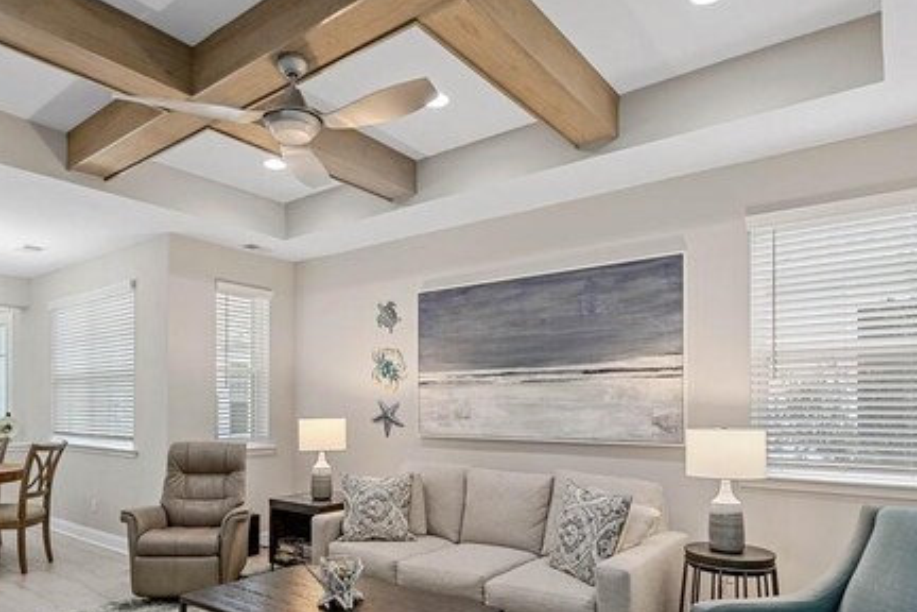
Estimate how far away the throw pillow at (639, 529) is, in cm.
337.7
